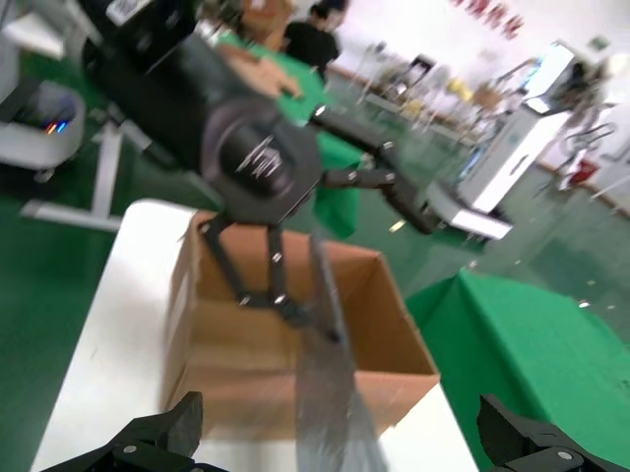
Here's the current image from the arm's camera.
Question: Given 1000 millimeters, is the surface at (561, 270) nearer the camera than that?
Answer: no

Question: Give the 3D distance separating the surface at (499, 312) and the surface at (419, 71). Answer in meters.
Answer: approx. 5.114 meters

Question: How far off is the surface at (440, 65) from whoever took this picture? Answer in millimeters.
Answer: approx. 5712 millimeters

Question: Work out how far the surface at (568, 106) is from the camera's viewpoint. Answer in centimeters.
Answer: approx. 270.1 centimeters

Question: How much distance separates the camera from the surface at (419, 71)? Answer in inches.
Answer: approx. 212.1 inches

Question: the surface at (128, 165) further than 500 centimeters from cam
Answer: no

